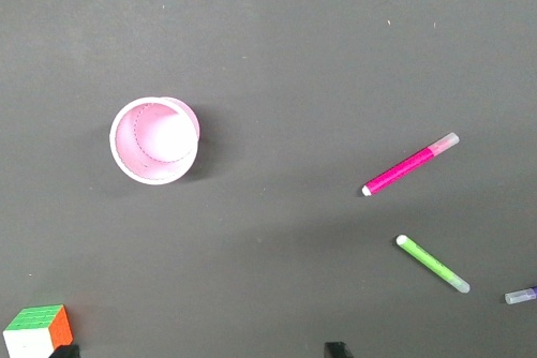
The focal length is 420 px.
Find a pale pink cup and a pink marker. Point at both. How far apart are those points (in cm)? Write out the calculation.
Pale pink cup: pixel (154, 131), depth ≈ 51.5 cm
Pink marker: pixel (449, 139), depth ≈ 52.6 cm
Gap in the image plane ≈ 37.3 cm
Depth gap = 52.6 − 51.5 = 1.1 cm
Total distance = √(gap in the image plane² + depth gap²) = √(37.3² + 1.1²) = 37.3 cm
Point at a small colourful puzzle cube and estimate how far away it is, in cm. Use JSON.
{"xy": [40, 329], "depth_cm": 53.8}
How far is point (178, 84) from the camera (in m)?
0.501
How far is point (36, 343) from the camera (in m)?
0.542
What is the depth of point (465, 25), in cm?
48.6
